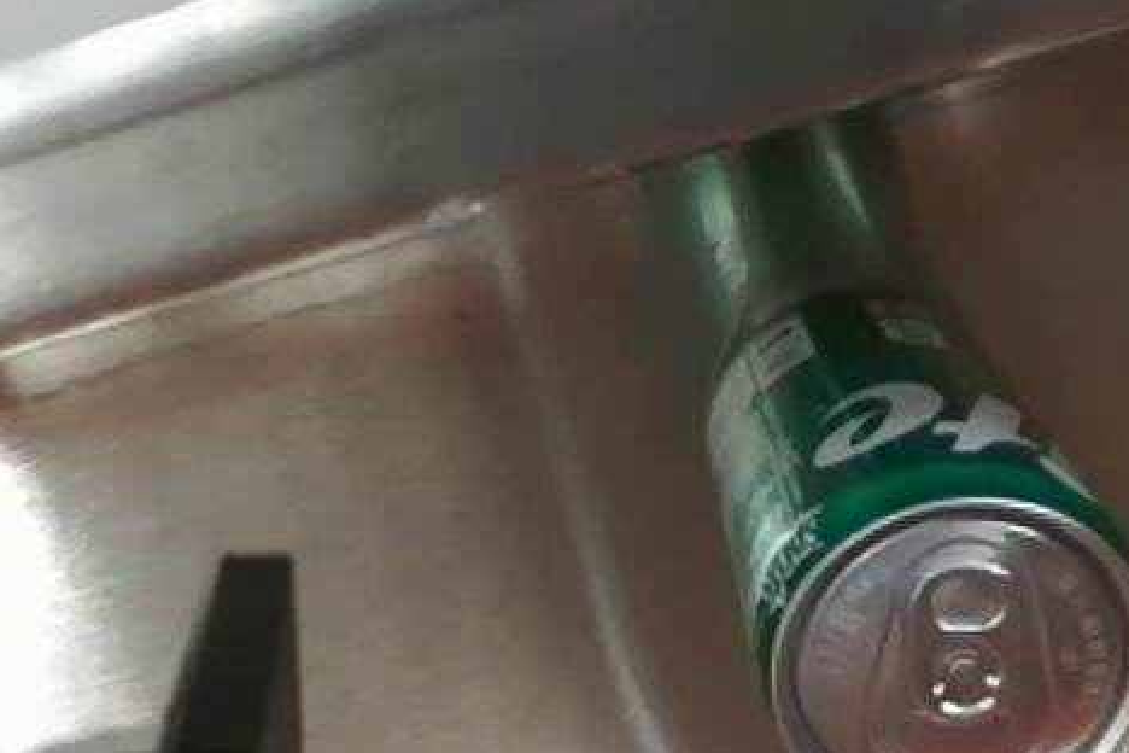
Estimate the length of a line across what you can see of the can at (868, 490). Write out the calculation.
True span: about 5.2 cm
Edge pixels: (727, 538), (1038, 434)
Span in pixels = sqrt((1038 - 727)^2 + (538 - 434)^2) = 328 px
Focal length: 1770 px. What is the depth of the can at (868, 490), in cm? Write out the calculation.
Depth = focal length * true span / span in pixels = 1770 * 5.2 / 328 = 28.1 cm
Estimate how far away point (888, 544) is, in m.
0.262
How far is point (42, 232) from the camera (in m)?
0.205
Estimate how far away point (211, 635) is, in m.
0.141
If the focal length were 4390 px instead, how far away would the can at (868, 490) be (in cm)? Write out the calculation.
Depth = focal length * true span / span in pixels = 4390 * 5.2 / 328 = 69.6 cm
